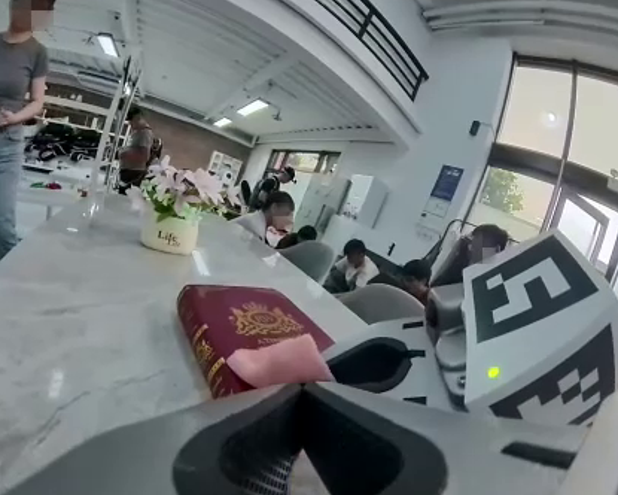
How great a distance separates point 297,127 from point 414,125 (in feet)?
8.876

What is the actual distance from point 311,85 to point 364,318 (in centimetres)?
350.0

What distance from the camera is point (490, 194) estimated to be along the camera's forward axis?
2563 millimetres

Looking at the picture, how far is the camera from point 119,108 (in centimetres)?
141.3

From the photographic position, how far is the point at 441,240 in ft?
8.379

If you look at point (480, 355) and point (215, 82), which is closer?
point (480, 355)

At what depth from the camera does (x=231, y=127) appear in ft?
17.422

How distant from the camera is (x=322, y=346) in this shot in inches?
10.21

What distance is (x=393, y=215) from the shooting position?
313.8 centimetres

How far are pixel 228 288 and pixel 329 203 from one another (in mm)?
3369

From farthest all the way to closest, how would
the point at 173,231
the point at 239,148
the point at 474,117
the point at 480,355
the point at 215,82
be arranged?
the point at 239,148
the point at 215,82
the point at 474,117
the point at 173,231
the point at 480,355

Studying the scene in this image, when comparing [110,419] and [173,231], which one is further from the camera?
[173,231]

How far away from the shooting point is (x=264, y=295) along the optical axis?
328 mm

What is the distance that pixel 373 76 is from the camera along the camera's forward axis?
7.659 ft

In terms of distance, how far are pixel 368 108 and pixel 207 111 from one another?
14.459ft

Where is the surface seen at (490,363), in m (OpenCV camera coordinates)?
(0.067, 0.040, 0.063)

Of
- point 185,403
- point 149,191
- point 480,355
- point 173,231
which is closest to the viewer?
point 480,355

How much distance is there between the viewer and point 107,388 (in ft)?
0.411

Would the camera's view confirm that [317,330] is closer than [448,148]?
Yes

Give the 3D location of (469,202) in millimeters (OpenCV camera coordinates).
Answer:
(2062, -621, 2583)

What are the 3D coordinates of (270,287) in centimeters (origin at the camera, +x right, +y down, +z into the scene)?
(-8.6, 8.7, 48.8)

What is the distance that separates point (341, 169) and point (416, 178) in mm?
1459

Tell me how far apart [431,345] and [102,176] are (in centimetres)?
280.5
